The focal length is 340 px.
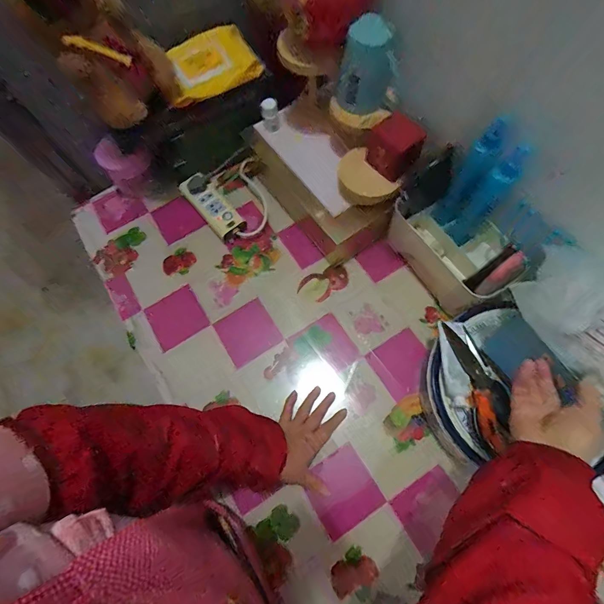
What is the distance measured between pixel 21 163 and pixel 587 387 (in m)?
0.85

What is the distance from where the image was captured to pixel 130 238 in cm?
70.0

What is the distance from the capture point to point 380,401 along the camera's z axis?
56.5 cm

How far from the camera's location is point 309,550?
49.3 cm

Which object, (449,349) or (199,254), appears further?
(199,254)

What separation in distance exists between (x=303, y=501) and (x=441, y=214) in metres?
0.50

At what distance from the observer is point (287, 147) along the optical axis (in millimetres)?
652

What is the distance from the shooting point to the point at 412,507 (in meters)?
0.50

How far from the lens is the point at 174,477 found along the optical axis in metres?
0.33

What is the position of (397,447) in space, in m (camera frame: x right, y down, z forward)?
(0.151, 0.231, 0.540)

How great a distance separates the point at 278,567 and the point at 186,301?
0.45 m

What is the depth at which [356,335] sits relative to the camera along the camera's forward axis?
60.5cm

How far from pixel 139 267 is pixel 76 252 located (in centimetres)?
14.6

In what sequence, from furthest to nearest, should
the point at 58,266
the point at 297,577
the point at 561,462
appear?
the point at 58,266, the point at 297,577, the point at 561,462

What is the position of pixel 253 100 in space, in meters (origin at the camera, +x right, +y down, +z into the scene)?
(-0.092, -0.380, 0.641)

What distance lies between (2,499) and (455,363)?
0.49m

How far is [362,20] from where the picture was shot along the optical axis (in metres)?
0.47

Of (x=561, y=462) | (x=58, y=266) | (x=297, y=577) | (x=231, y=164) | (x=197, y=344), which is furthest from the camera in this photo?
(x=231, y=164)

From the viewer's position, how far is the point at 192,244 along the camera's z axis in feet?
2.22

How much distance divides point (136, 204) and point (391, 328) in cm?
61.1

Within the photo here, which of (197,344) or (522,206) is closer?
(522,206)

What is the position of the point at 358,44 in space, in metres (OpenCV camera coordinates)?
(0.082, -0.369, 0.488)

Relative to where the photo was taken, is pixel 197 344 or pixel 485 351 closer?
pixel 485 351
